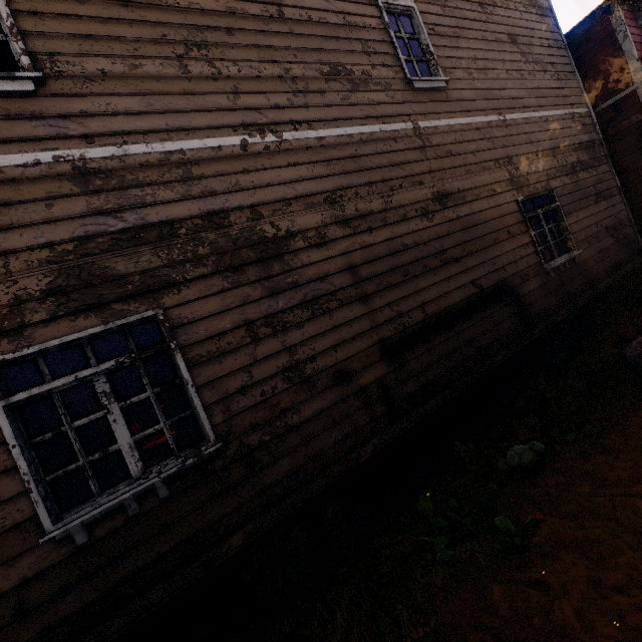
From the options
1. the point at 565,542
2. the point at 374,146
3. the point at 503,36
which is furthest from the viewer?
the point at 503,36

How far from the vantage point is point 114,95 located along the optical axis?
132 inches

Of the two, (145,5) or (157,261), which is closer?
(157,261)

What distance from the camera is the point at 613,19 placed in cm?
788

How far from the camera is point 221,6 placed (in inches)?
160

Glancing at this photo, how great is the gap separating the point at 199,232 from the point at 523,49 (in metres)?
8.77

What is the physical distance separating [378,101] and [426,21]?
2.47 m

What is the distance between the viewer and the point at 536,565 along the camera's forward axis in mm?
2777

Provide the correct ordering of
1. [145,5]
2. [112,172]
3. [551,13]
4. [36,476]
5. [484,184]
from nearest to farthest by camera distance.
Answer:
[36,476] → [112,172] → [145,5] → [484,184] → [551,13]

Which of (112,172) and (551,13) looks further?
(551,13)

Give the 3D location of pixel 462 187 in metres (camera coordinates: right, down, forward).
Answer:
(2.48, -2.34, 5.60)

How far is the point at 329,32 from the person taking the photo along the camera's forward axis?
480 cm

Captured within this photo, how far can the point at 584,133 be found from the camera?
26.4 feet

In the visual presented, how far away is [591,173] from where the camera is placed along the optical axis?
25.8ft

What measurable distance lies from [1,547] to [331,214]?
177 inches

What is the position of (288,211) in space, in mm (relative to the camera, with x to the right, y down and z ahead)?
(-411, -1383, 4043)

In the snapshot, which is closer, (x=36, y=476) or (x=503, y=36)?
(x=36, y=476)

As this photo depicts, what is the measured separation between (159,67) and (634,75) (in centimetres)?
1092

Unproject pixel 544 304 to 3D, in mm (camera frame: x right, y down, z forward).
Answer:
(4264, -316, 6133)

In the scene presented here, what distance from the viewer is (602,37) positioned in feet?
26.7

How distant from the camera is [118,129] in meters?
3.31

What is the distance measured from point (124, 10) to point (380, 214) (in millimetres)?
3739

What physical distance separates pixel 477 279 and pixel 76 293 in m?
5.50
